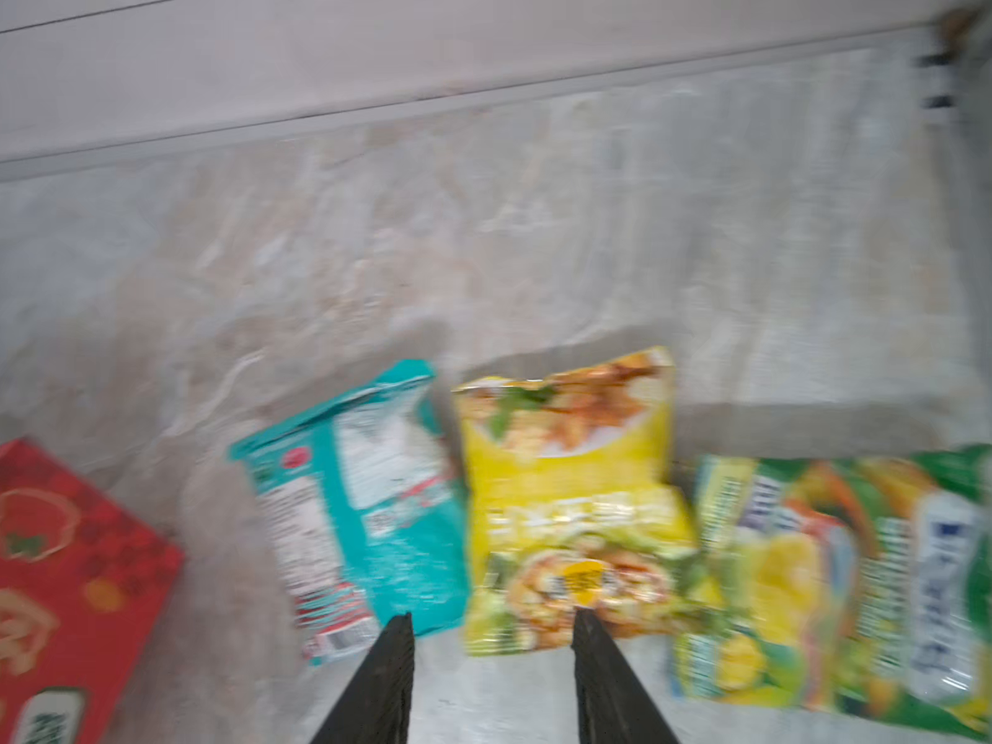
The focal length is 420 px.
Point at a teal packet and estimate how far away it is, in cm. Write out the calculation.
Position in the image: (368, 496)
Opposite edges: (275, 549), (458, 482)
Apparent span = √((458 − 275)² + (549 − 482)²) = 195 px
Actual span ≈ 11.5 cm
Distance = focal length × actual span / apparent span = 420 × 11.5 / 195 = 24.8 cm
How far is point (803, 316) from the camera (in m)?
0.261
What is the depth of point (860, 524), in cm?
20.5
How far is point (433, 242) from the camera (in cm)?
30.0
